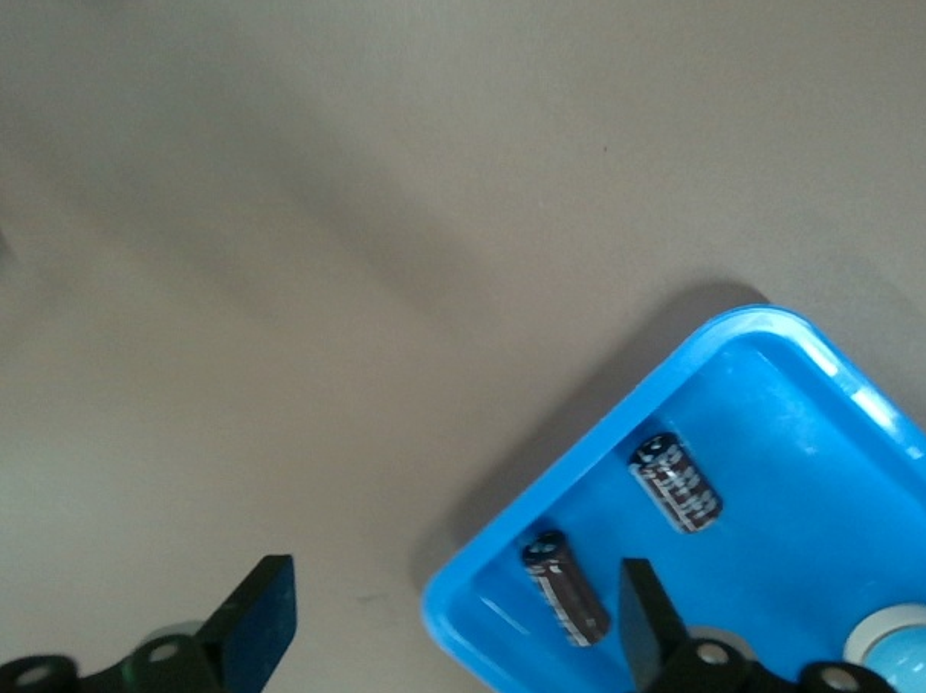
Q: If I wanted my jaws lined up with the dark cylindrical capacitor at column 552, row 565, how far would I slide sideways?
A: right: 0.042 m
Q: Checking alignment with the tray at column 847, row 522: does the arm go left or right?
A: right
Q: How far must I push the gripper forward so the fingertips line up with the tray?
A: 0.157 m
Q: Question for the scene: gripper goes 0.065 m ahead in its facing direction — is the dark cylindrical capacitor at column 552, row 565 still beyond it? True or false?
A: true
